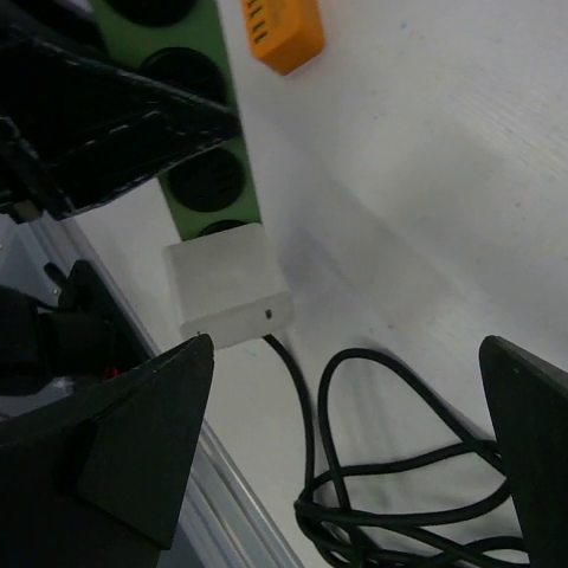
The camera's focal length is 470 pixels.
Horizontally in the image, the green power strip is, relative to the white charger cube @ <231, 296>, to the left.
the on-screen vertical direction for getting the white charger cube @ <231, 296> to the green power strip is up
